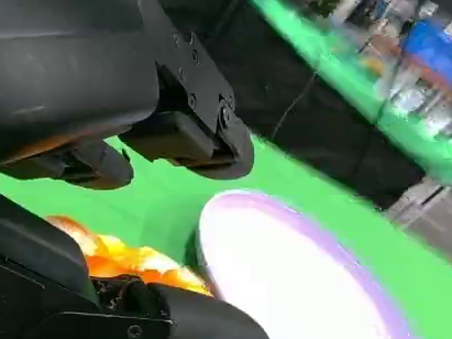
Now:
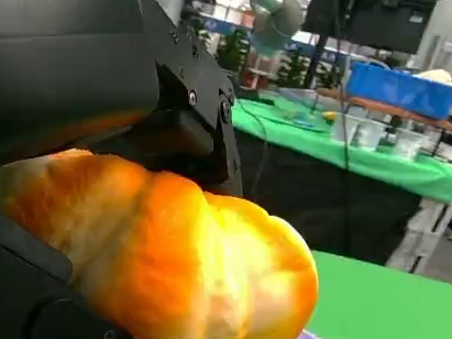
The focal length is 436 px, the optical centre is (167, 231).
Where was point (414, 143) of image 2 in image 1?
[440, 122]
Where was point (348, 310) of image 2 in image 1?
[365, 249]
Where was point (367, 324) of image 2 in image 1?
[378, 264]
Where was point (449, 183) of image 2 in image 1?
out of view
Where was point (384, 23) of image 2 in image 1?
out of view
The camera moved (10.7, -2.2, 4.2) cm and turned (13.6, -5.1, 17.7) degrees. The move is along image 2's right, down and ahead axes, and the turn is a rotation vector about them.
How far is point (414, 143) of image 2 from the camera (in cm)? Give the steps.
Match in image 1: (440, 122)
Lens distortion: too large to triangulate
Depth by eye ≈ 98.0 cm
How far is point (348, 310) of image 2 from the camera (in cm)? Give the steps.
Match in image 1: (365, 249)
Lens distortion: small
Corrected for the turn = (365, 249) rotated by (-13.6, 5.1, -17.7) degrees = (431, 284)
Parallax in x = 431 - 348 = 83 px
Pixels from centre = 431 - 167 = 264 px
Depth = (focal length × move right - pixels from centre × move ahead) / parallax = (436 × 10.7 - 264 × 4.2) / 83 = (4665.2 - 1108.8) / 83 = 3556.4 / 83 = 42.8 cm
